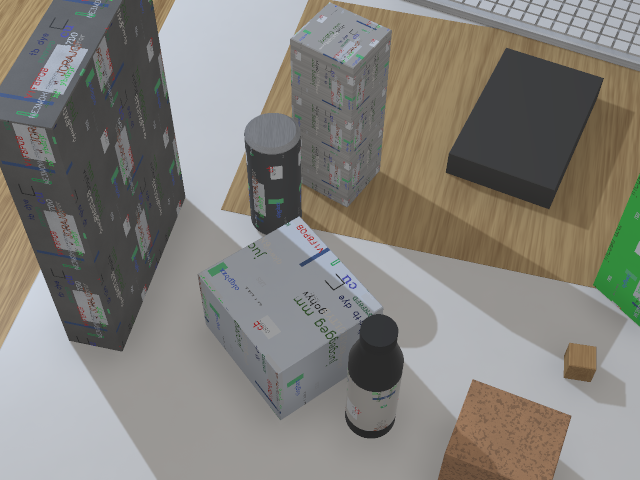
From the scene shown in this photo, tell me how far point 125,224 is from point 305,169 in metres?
0.23

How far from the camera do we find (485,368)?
88.2 centimetres

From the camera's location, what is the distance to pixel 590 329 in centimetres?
90.9

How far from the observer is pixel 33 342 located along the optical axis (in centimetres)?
89.6

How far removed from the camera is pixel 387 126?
1070 mm

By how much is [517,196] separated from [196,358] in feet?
1.25

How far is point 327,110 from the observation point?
903 mm

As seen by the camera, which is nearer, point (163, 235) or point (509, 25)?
point (163, 235)

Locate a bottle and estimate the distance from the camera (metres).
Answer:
[374,378], 0.754 metres

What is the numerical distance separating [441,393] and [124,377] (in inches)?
11.57

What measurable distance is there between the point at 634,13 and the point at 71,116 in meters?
0.78

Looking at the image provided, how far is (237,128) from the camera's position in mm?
1068

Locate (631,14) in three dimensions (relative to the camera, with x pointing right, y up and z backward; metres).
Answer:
(0.386, 0.280, -1.166)

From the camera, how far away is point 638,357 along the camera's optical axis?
890 millimetres

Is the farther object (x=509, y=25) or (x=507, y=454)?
(x=509, y=25)

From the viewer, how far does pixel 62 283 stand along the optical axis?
81.3 centimetres

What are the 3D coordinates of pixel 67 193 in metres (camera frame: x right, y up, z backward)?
(-0.189, 0.035, -0.706)

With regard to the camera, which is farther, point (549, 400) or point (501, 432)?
point (549, 400)
